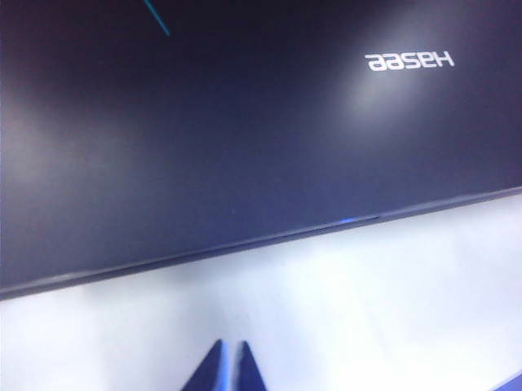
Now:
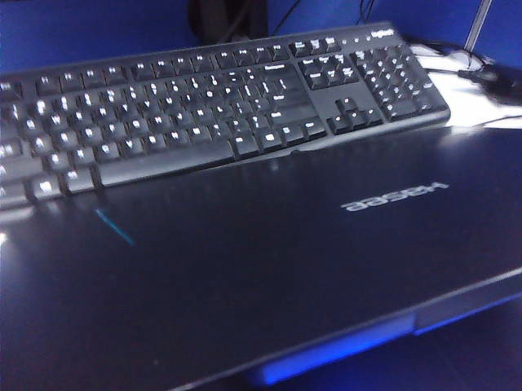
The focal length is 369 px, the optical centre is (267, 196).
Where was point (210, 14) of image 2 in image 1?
out of view
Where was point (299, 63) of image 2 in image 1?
out of view
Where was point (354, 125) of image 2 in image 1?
out of view
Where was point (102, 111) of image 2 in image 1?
out of view
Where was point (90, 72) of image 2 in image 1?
out of view
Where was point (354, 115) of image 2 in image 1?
out of view
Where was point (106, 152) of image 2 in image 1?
out of view
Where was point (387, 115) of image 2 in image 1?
out of view
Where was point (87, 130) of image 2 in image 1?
out of view
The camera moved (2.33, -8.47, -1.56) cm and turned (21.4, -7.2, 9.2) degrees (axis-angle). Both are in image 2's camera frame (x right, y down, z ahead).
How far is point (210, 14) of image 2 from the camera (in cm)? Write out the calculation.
Same point in image 1: out of view, so can't triangulate
Depth ~ 38.2 cm
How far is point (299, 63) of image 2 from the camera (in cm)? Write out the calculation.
Same point in image 1: out of view, so can't triangulate
Depth ~ 39.3 cm
